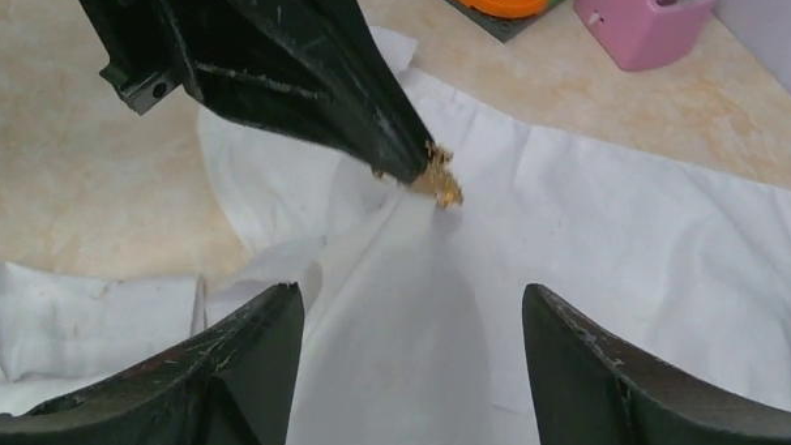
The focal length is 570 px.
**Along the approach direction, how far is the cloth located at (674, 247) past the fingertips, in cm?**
18.5 centimetres

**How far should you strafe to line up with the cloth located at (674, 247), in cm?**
20.0 centimetres to the right

